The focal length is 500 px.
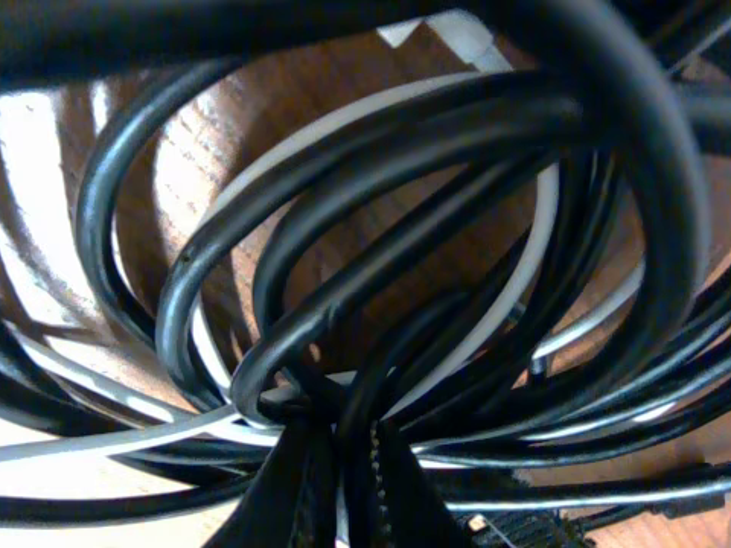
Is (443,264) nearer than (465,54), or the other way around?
(465,54)

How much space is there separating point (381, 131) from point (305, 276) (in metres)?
0.035

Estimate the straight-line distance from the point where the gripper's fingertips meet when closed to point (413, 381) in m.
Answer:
0.020

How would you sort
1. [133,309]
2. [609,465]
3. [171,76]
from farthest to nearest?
[609,465] > [133,309] > [171,76]

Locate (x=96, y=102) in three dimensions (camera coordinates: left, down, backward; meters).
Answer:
(0.038, -0.024, -0.068)

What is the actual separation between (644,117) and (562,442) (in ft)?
0.285

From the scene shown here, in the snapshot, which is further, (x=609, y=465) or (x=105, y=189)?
(x=609, y=465)

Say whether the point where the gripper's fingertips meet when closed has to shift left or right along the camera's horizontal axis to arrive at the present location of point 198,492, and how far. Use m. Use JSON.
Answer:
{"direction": "left", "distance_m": 0.032}

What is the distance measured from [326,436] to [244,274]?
34mm

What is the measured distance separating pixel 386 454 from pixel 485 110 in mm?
53

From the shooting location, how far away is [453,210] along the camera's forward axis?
7.6 cm

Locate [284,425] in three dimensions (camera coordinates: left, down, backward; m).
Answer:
(0.016, 0.030, -0.096)

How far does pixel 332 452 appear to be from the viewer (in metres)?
0.092

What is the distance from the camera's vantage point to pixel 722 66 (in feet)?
0.251

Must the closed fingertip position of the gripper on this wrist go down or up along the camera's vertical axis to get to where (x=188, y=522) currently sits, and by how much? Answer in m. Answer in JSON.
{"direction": "down", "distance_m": 0.035}

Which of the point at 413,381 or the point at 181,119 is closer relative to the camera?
the point at 181,119

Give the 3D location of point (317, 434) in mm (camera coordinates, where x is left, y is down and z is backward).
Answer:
(9, 29, -90)

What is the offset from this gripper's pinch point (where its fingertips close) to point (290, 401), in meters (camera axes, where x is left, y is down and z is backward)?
(0.010, -0.009, -0.002)

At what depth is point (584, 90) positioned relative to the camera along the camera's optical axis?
0.203 ft

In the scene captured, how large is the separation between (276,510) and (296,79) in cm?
5.8

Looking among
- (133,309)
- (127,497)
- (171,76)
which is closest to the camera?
(171,76)

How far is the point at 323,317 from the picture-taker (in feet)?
0.261

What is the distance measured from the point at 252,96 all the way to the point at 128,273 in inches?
1.54

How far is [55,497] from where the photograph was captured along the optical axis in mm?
116

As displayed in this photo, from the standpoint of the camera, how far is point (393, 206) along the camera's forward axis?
87 millimetres

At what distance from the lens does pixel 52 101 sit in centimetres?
6.8

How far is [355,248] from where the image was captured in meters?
0.091
